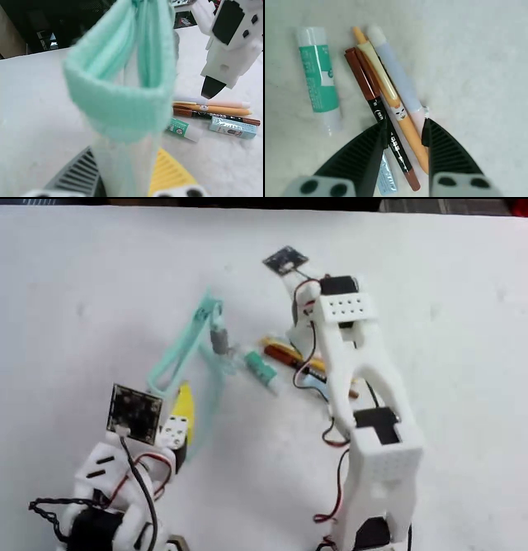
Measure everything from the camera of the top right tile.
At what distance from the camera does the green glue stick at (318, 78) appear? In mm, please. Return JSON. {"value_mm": 137}
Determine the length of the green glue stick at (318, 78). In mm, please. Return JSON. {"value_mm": 84}
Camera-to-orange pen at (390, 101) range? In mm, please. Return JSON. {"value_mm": 151}
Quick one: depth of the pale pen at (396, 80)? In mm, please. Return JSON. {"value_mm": 155}
